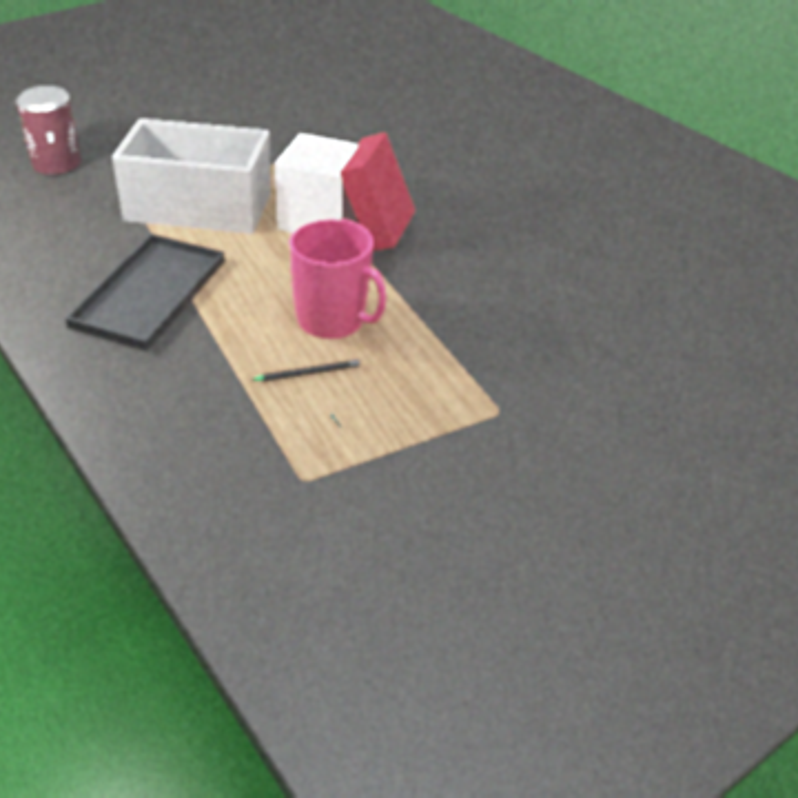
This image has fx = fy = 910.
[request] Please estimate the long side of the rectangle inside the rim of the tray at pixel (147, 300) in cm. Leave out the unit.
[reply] 19.5
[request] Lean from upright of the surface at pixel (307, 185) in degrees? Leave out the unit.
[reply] 0
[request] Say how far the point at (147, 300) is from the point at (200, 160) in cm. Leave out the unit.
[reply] 28.3
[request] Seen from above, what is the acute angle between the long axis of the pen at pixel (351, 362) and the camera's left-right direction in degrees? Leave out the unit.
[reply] 17
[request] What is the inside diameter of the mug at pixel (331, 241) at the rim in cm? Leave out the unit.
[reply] 8.9
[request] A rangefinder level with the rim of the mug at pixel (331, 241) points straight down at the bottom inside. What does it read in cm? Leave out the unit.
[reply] 11.0
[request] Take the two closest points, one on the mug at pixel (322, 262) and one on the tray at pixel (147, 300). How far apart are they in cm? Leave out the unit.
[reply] 13.0
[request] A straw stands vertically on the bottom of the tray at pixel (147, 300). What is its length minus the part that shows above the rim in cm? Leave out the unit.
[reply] 1.4
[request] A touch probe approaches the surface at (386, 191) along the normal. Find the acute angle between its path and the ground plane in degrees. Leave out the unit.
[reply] 24
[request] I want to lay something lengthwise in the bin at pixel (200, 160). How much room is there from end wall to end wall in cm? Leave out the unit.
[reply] 17.6
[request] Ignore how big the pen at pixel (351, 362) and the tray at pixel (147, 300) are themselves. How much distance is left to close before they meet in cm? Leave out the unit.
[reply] 13.5
